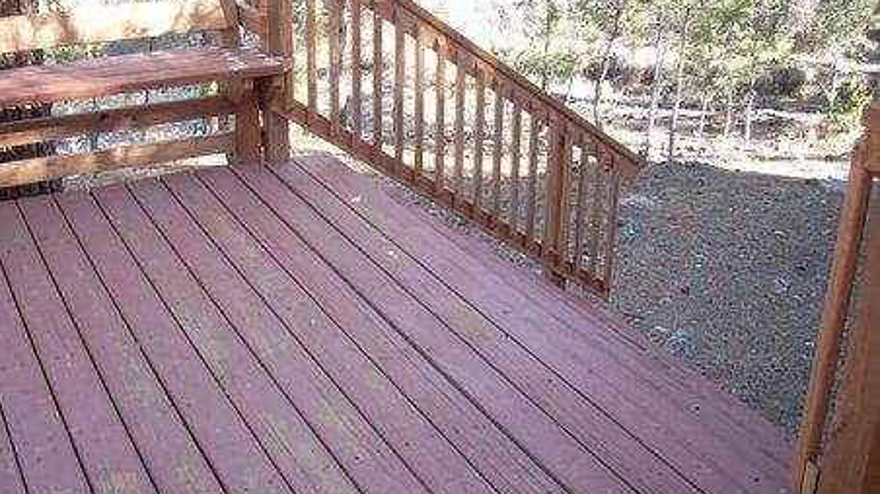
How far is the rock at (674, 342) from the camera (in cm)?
821.1
